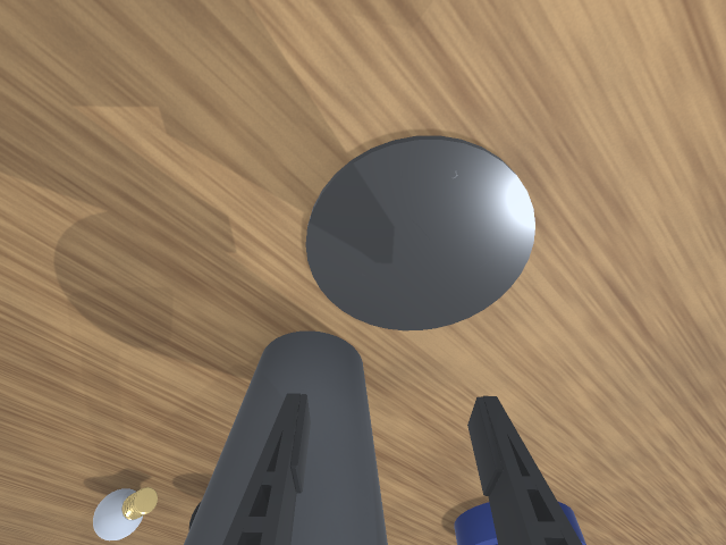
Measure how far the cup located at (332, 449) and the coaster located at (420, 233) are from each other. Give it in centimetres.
8.5
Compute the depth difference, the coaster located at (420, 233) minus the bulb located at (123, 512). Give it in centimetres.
-11.6
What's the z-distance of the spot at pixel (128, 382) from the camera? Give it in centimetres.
21.0
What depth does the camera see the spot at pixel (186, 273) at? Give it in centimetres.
16.4
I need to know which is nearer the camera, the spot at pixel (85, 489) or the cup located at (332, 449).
cup located at (332, 449)
